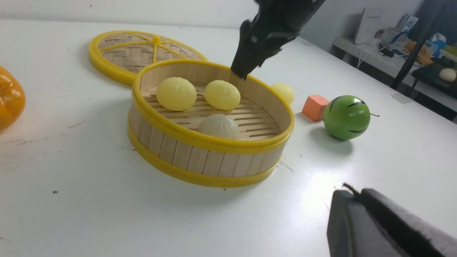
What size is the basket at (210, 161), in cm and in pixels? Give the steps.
Physical span ≈ 19.5 cm
Edge pixels: (131, 104), (285, 144)
Span in pixels = √((285 - 131)² + (144 - 104)²) = 159 px
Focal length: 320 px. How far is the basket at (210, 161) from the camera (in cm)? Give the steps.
Distance = focal length × physical span / span in pixels = 320 × 19.5 / 159 = 39.2 cm
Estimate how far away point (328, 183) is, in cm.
45.7
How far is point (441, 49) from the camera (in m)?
1.594
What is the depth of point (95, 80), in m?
0.508
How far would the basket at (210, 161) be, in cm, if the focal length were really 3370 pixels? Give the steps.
Distance = focal length × physical span / span in pixels = 3370 × 19.5 / 159 = 413.3 cm
